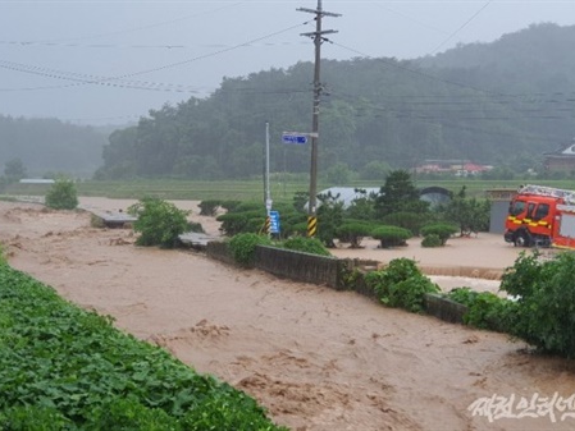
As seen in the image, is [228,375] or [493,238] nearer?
[228,375]

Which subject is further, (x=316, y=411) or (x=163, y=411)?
(x=316, y=411)

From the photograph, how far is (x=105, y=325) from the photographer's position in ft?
39.1

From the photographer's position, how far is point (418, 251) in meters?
38.9

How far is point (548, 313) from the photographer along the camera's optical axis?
1334 centimetres

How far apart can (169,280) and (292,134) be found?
654 cm

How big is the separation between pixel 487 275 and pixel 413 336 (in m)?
14.0

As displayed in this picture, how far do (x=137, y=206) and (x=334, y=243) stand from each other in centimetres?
869

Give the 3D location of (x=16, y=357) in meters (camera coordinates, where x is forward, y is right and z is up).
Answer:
(9.16, -2.64, -1.38)

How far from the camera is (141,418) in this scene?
664 centimetres

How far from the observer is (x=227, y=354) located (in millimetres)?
15731

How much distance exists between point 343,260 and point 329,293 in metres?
0.99

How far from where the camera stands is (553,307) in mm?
13170

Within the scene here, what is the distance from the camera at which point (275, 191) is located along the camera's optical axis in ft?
249

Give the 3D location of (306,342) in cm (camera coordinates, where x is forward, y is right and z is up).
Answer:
(1715, 34, -228)

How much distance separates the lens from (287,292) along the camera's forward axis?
24504 mm

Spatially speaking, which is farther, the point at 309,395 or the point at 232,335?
the point at 232,335

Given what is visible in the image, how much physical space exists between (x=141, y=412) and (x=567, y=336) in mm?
8045

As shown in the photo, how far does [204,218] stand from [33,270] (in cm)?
3407

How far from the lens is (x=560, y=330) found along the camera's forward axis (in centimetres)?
1324

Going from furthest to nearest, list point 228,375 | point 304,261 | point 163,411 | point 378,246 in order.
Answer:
point 378,246
point 304,261
point 228,375
point 163,411

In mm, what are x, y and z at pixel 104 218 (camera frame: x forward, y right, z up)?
(54438, -10529, -147)

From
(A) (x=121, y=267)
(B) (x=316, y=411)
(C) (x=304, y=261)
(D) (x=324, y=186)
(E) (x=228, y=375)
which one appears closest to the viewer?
(B) (x=316, y=411)
